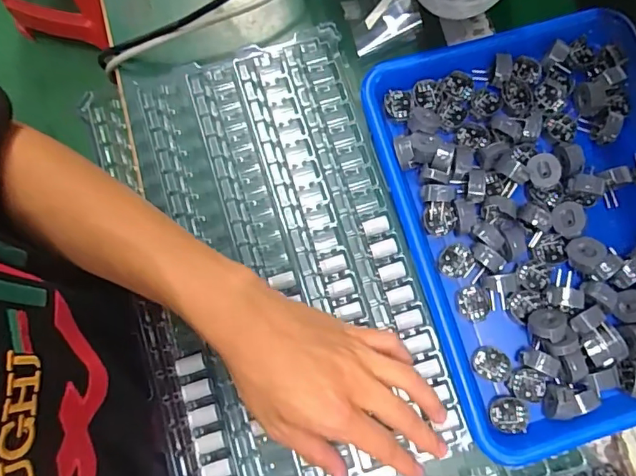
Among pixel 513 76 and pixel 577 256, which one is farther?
pixel 513 76

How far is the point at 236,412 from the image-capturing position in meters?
0.387

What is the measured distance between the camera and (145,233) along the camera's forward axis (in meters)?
0.334

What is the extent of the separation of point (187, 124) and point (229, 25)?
0.364 feet

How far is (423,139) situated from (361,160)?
0.178 ft

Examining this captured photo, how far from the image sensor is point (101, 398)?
338mm

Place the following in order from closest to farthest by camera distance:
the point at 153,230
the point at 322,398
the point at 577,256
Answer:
the point at 322,398 < the point at 153,230 < the point at 577,256

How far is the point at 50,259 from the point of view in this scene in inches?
13.51

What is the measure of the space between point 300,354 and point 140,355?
15.0 centimetres

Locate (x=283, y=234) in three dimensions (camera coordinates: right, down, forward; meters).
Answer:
(-0.028, -0.003, 0.411)

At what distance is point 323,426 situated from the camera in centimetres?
29.1

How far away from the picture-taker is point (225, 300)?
0.312 m

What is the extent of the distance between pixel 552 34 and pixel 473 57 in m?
0.076

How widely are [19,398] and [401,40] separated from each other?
15.07 inches

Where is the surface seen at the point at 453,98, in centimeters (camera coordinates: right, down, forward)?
(11.7, -12.1, 42.7)

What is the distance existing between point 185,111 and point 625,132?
15.09 inches

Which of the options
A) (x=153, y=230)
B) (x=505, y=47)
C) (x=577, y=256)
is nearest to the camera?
(x=153, y=230)

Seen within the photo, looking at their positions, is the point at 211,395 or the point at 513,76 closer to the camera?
the point at 211,395

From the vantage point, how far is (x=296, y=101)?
0.427 m

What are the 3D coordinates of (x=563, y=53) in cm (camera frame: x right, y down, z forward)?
(21.5, -16.2, 42.7)

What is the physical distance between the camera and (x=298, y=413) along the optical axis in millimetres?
295

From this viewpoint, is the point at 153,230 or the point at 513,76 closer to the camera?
the point at 153,230

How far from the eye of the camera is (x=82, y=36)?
124.5cm
